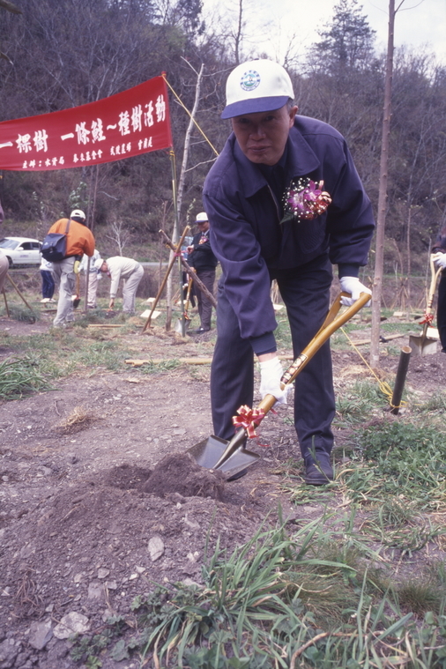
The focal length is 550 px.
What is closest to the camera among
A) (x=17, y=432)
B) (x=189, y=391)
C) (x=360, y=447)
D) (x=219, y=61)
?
(x=360, y=447)

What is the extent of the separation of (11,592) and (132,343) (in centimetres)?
569

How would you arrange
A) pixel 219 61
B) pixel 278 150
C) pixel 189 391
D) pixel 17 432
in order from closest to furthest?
1. pixel 278 150
2. pixel 17 432
3. pixel 189 391
4. pixel 219 61

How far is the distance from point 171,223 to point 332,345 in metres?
24.3

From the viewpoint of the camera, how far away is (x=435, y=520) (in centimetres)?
221

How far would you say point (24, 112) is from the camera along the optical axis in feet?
93.5

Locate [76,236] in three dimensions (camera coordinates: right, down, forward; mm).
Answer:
(-2194, -1462, 8203)

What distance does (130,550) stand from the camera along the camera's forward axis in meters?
1.80

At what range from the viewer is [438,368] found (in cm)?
579

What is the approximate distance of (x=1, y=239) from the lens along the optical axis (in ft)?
73.0

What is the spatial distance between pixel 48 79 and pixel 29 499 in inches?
1294

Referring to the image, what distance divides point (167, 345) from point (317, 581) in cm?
587

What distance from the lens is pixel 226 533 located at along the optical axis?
75.0 inches

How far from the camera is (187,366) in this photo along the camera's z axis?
5.70m

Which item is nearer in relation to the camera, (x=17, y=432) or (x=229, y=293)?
(x=229, y=293)

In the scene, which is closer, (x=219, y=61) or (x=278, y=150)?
(x=278, y=150)

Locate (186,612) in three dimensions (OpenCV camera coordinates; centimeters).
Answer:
(-10, 79, 155)

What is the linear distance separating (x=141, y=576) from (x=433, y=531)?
1096mm

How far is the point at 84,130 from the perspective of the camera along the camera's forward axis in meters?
8.57

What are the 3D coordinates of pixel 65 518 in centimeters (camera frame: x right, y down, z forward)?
(-56, 65, 194)

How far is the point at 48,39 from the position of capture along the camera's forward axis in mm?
29781

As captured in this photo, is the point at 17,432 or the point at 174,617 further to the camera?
the point at 17,432

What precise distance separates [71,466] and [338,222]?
6.16 feet
